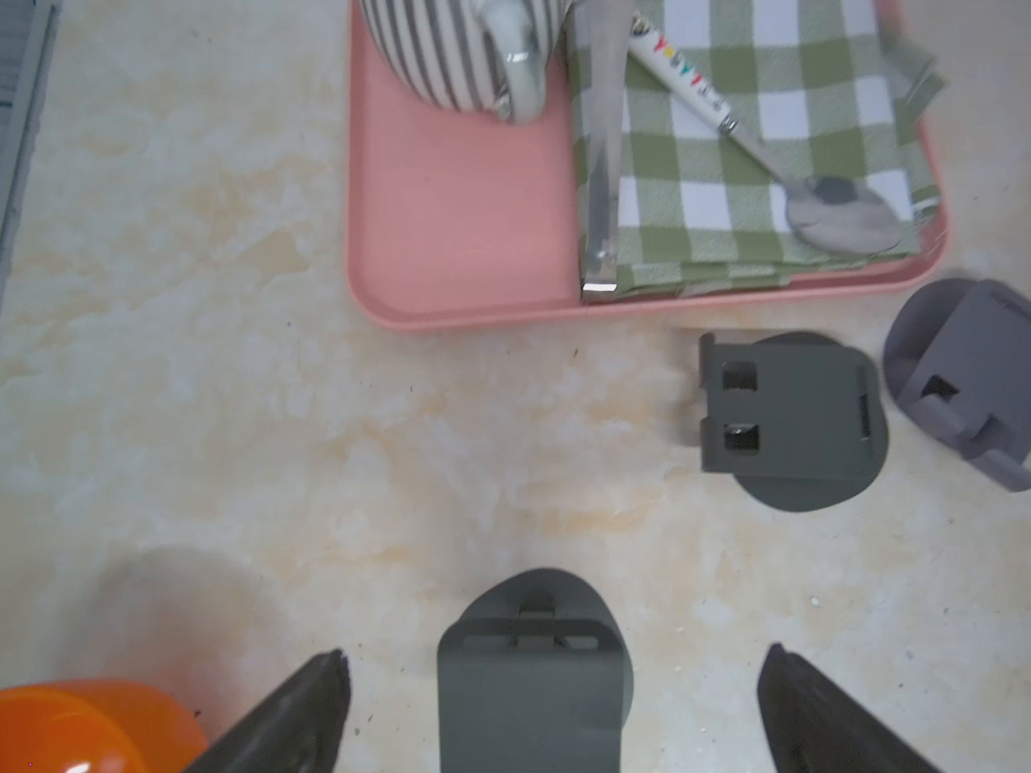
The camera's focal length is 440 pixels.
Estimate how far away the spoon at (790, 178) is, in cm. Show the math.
Real size ≈ 13.4 cm
Edges: (662, 82), (885, 250)
Apparent size = √((885 - 662)² + (250 - 82)²) = 279 px
Distance from the camera = focal length × real size / apparent size = 440 × 13.4 / 279 = 21.1 cm
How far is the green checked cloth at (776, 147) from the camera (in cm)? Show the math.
Real size ≈ 15.3 cm
Edges: (622, 147), (920, 147)
Apparent size = 920 - 622 = 298 px
Distance from the camera = focal length × real size / apparent size = 440 × 15.3 / 298 = 22.6 cm
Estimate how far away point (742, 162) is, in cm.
22.6
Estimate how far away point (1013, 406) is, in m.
0.197
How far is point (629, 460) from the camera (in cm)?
21.5
